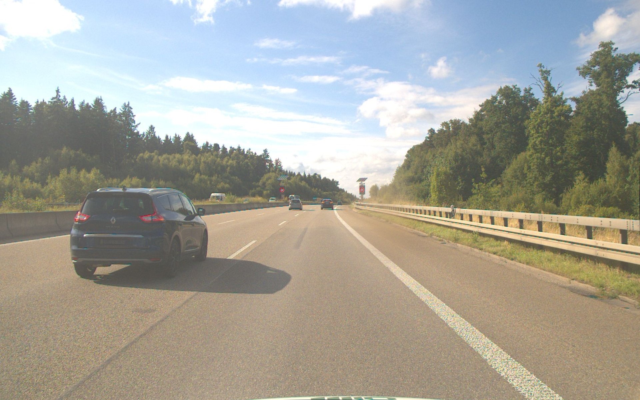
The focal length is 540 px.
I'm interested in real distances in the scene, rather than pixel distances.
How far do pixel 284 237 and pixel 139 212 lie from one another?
13.2m

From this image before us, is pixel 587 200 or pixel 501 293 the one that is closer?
pixel 501 293

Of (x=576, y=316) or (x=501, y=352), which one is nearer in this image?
(x=501, y=352)

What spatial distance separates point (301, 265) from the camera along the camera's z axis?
12.5 m

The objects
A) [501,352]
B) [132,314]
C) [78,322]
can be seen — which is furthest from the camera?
[132,314]

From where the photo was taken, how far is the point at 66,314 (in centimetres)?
723

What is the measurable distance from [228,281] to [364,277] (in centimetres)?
265

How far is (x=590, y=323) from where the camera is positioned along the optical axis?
274 inches

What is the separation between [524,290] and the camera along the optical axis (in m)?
9.38

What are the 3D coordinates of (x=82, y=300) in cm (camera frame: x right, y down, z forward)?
(-357, 145, 791)

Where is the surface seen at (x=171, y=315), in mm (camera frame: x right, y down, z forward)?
(-1984, 1463, 6954)

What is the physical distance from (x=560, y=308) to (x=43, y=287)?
25.8 ft

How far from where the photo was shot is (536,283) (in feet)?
33.4

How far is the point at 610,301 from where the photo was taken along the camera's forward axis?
8696mm

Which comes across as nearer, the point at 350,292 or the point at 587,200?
the point at 350,292

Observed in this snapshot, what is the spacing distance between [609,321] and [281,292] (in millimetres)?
4784

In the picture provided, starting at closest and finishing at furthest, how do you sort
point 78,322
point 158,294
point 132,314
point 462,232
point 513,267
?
1. point 78,322
2. point 132,314
3. point 158,294
4. point 513,267
5. point 462,232

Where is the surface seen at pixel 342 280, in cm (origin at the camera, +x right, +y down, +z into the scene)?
(32, 152, 1026)

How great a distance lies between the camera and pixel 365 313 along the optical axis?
715 centimetres

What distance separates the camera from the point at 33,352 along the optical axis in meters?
5.31

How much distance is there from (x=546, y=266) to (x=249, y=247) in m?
8.79

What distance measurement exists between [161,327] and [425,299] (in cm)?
400

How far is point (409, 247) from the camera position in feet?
58.6
